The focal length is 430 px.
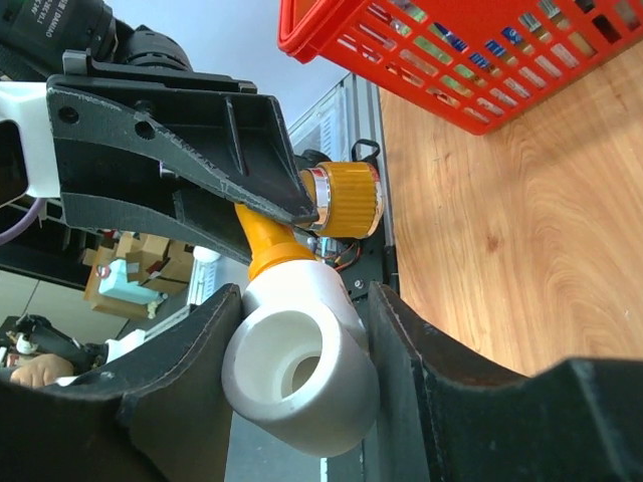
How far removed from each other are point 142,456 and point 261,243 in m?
0.111

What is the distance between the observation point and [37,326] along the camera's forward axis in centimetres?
84.3

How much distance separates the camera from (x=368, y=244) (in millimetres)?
539

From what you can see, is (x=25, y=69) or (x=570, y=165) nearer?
(x=25, y=69)

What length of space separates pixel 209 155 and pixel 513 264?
0.305 metres

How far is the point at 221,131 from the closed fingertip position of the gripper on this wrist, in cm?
9.8

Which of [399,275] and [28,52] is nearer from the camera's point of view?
[28,52]

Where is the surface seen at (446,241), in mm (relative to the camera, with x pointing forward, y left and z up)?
(456, -130, -1)

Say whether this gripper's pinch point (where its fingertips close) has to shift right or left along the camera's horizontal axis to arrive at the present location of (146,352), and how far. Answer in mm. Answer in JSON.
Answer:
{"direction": "left", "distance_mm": 23}

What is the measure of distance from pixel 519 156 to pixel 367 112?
0.286 meters

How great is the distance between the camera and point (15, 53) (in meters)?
0.224

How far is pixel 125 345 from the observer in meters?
1.009

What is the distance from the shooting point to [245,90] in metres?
0.213

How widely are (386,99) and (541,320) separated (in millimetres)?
393

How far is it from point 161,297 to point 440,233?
3344mm

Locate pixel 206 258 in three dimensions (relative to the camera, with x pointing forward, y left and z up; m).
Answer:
(0.895, 0.241, -0.037)

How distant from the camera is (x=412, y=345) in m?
0.088

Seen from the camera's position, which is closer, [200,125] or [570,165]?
[200,125]

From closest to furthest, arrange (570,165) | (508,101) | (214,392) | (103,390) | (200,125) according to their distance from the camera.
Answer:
(103,390), (214,392), (200,125), (570,165), (508,101)

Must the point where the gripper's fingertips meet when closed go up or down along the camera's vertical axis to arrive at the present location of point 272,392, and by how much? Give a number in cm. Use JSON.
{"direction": "down", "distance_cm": 2.4}

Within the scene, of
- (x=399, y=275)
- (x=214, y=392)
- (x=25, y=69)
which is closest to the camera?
(x=214, y=392)

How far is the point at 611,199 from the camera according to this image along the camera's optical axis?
0.343 metres

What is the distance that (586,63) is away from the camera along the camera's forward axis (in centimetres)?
37.8

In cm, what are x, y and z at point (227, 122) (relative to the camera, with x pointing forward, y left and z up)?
(20.1, 4.4, 5.6)

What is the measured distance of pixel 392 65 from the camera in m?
0.369

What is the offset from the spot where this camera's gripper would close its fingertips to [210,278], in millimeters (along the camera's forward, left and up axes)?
(736, 219, -61)

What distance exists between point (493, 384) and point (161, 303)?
3.787m
